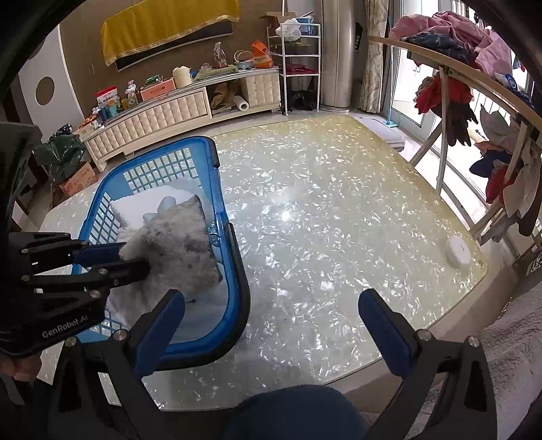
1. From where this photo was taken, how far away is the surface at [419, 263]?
roughly 0.250 meters
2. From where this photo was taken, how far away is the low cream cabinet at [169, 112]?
roughly 1.248 meters
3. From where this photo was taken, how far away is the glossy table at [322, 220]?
roughly 0.309 meters
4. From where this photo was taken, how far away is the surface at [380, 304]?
roughly 0.084 meters
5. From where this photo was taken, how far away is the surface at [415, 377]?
roughly 0.041 meters
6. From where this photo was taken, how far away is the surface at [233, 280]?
roughly 0.122 meters
